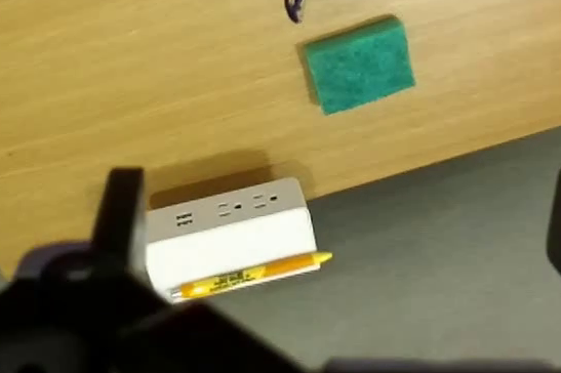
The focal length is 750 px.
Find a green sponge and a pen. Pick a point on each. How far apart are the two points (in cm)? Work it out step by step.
Green sponge: at (359, 67), depth ≈ 61.8 cm
Pen: at (223, 282), depth ≈ 66.9 cm
Gap across the image ≈ 21.9 cm
Depth gap = 66.9 − 61.8 = 5.1 cm
Straight-line distance = √(gap across the image² + depth gap²) = √(21.9² + 5.1²) = 22.5 cm
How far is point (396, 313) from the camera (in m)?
0.655
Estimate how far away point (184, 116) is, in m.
0.642
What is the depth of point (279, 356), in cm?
8.9
